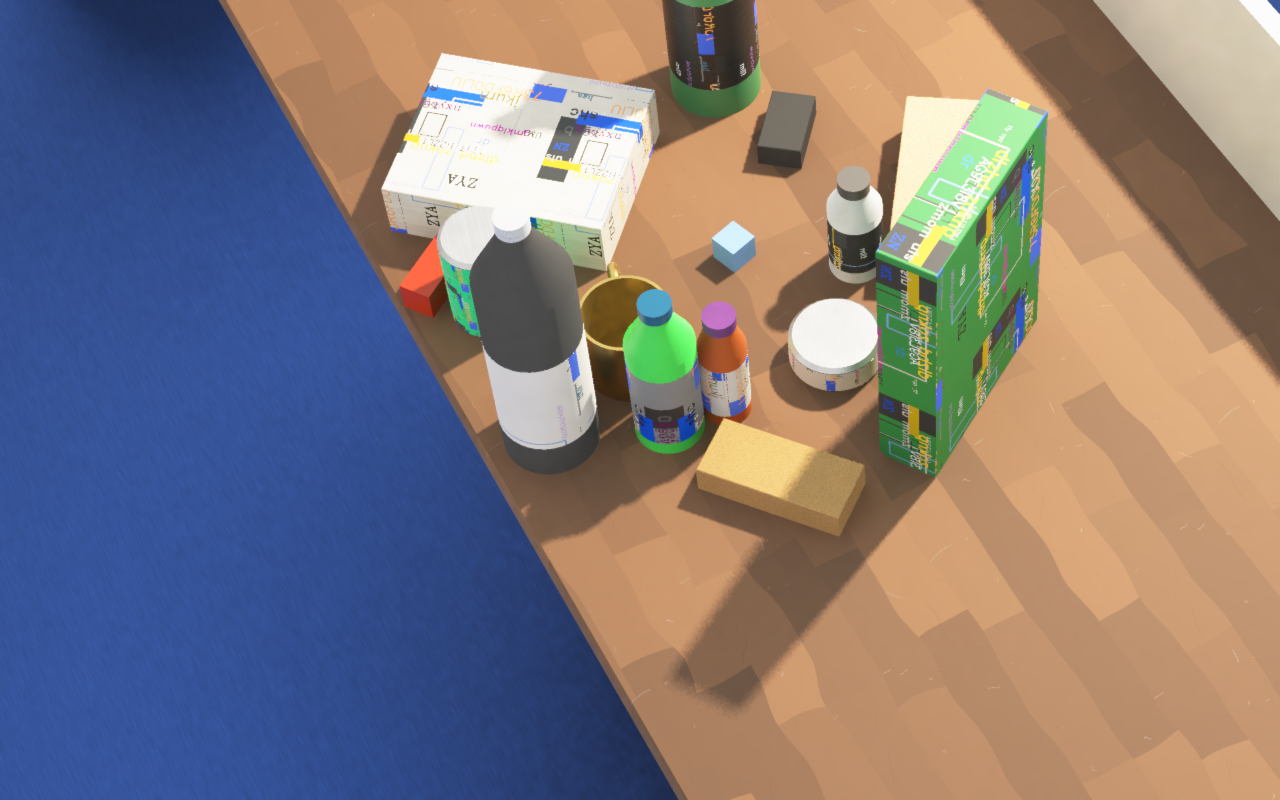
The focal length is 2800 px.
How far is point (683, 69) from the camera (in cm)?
268.1
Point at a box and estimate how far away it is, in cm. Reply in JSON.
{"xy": [960, 281], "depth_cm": 228.9}
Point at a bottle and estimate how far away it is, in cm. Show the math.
Pixel: (723, 365)
Edge pixels: (699, 365), (747, 360)
Size in the image = sqrt((747 - 699)^2 + (365 - 360)^2) = 48 px
Physical size ≈ 4.2 cm
Distance = focal length * physical size / size in the image = 2800 * 4.2 / 48 = 245.0 cm
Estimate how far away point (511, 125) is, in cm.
265.4
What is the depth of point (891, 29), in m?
2.770
